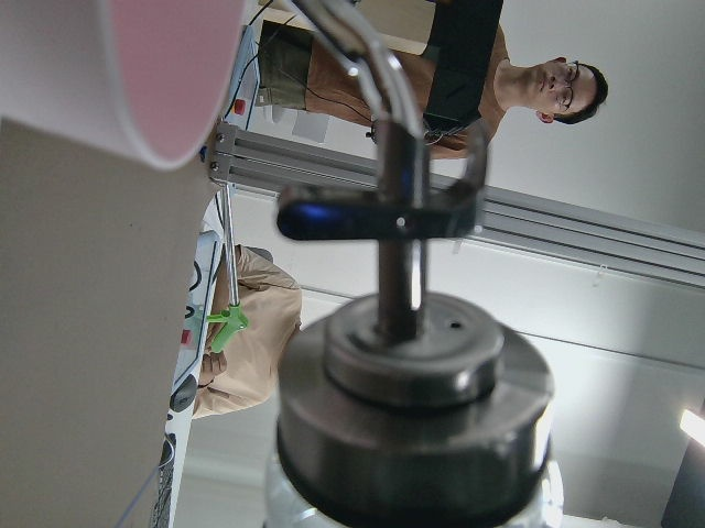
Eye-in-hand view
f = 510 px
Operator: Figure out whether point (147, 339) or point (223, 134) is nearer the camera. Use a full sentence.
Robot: Between point (223, 134) and point (147, 339), the lens is nearest to point (147, 339).
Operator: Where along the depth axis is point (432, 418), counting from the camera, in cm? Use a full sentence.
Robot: The distance from the camera to point (432, 418) comes out to 13.4 cm.
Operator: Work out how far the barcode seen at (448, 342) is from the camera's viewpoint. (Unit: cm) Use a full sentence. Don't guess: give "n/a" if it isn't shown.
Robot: n/a
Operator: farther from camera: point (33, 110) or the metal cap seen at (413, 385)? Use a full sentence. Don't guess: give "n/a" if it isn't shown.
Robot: Seen from the camera, of point (33, 110) and the metal cap seen at (413, 385) the further one is the metal cap seen at (413, 385).
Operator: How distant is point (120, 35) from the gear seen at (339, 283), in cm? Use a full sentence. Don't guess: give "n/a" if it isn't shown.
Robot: n/a
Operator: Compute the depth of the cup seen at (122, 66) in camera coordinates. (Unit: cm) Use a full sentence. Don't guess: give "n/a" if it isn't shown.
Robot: Judging by eye, the cup seen at (122, 66) is 6.8 cm from the camera.
